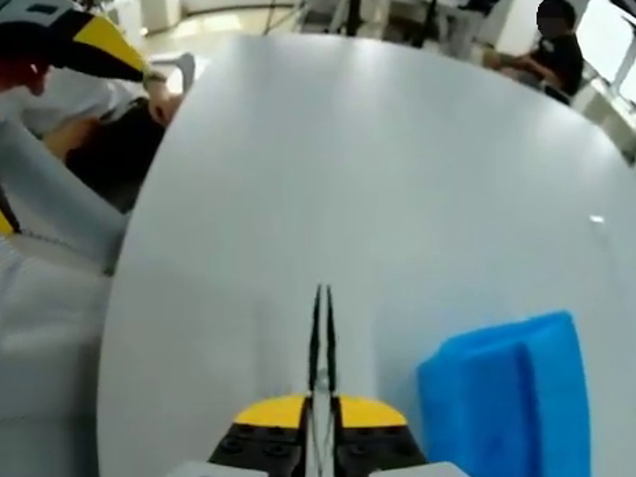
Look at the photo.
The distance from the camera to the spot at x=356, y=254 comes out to 0.22 m.
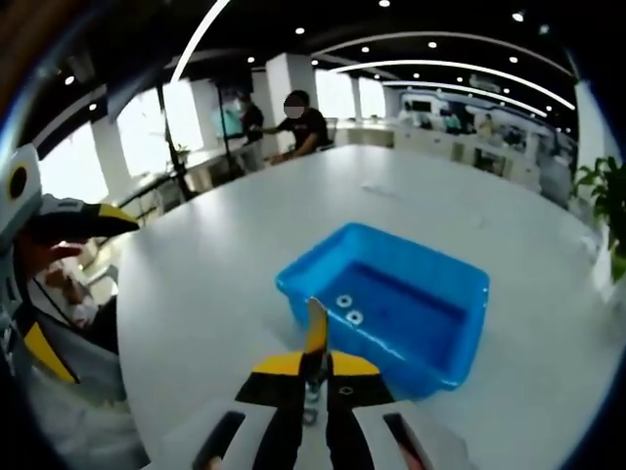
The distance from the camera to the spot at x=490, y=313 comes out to 0.17 m.
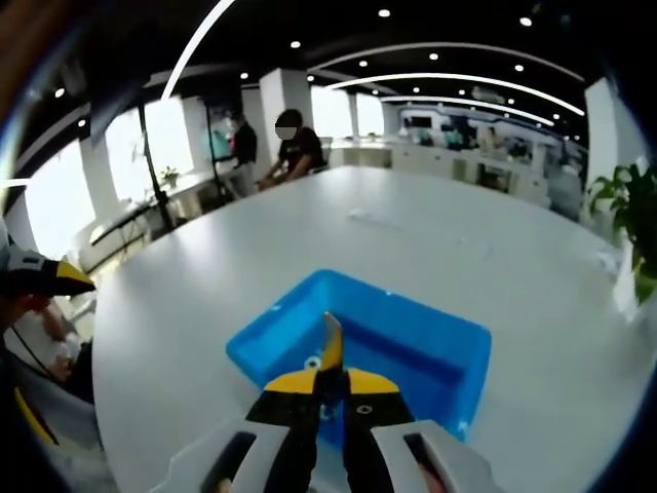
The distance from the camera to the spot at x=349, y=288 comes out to 0.20 m.
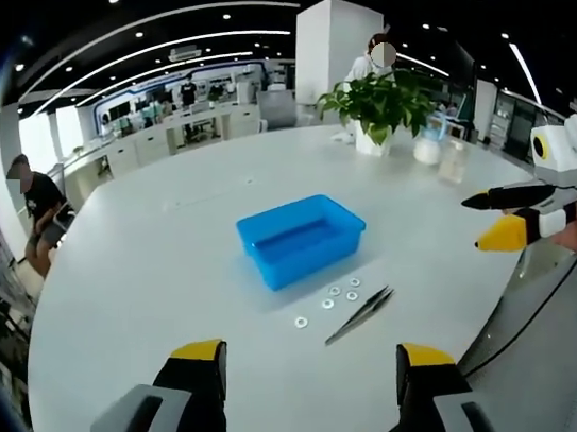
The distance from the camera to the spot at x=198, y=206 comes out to 0.52 m.
